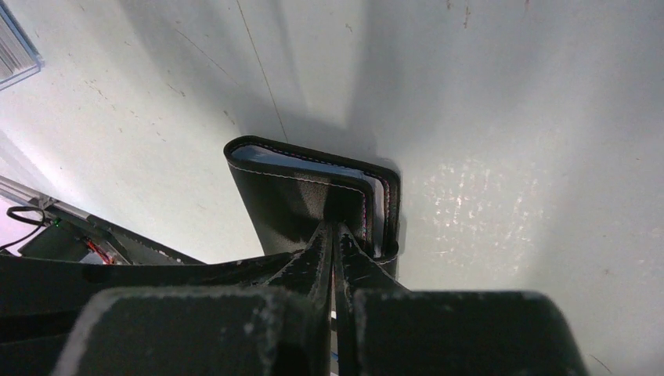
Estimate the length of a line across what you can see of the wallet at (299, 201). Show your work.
Real size ≈ 7.5 cm
Edge pixels: (240, 192), (398, 217)
Apparent size = √((398 - 240)² + (217 - 192)²) = 160 px
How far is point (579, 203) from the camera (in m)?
0.103
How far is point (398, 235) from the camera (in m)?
0.156
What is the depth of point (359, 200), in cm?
13.4
